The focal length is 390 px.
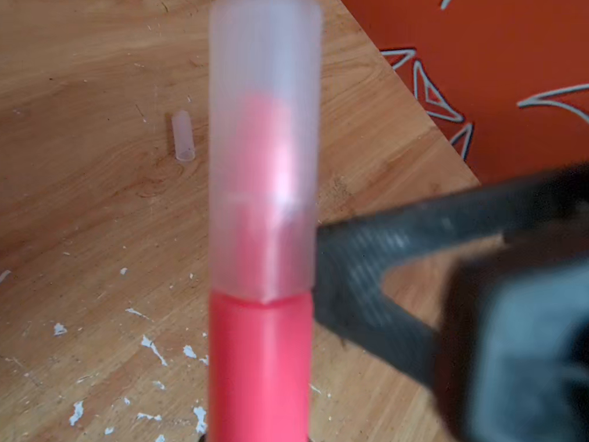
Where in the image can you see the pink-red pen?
[258,407]

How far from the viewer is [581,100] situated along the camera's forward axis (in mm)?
549

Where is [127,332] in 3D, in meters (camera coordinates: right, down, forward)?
(-0.105, 0.066, 0.233)

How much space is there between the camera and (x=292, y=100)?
0.050 meters

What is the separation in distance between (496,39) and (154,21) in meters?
0.453

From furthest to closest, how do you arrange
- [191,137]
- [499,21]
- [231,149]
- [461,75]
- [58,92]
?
[461,75] > [499,21] > [191,137] > [58,92] > [231,149]

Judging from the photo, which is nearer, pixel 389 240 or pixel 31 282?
pixel 389 240

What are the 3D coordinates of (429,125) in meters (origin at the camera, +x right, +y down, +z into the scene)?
(0.178, -0.120, 0.559)

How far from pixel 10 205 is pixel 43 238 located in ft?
0.093

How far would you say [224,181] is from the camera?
52mm

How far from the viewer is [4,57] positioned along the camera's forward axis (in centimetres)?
25.8

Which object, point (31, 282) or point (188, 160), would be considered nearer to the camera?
point (31, 282)

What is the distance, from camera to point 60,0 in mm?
305

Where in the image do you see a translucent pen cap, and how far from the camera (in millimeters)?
(263, 135), 49 millimeters

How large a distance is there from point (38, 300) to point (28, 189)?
0.069m

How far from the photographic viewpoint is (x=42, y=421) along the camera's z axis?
0.628 feet

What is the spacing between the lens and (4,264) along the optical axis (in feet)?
0.687

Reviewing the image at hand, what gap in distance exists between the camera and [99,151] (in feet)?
0.891

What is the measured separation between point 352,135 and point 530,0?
29.3 cm
